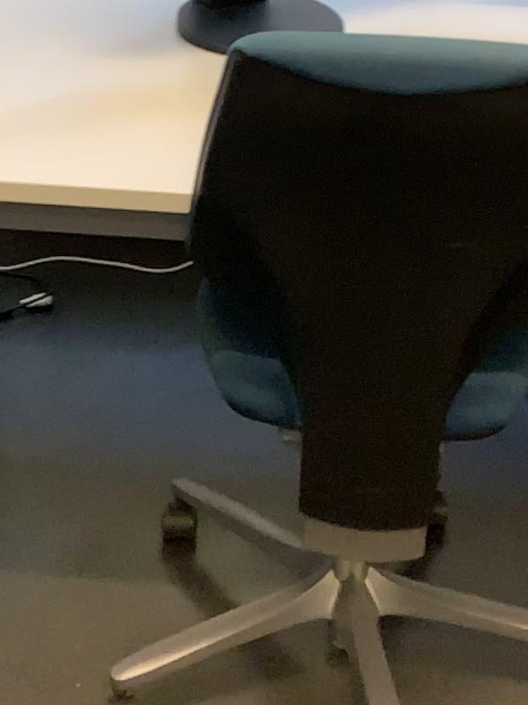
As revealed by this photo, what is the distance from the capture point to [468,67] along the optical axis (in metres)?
1.39

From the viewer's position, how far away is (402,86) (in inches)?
54.1

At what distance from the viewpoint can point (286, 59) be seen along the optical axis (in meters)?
1.40

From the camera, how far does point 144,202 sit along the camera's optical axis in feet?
5.30

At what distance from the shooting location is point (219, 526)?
219 cm

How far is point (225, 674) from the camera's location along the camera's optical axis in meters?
1.99

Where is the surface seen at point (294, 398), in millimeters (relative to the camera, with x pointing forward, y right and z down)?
(1662, 33, 50)

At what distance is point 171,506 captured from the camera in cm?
222

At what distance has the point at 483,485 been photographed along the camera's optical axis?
2.37 meters

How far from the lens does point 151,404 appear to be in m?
2.51
